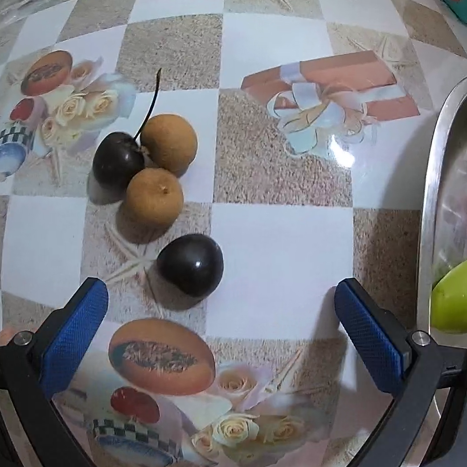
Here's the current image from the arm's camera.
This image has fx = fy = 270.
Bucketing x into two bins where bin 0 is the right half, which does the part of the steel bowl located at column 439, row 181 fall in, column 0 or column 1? Column 0
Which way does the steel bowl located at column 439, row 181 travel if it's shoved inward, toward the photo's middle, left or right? Left
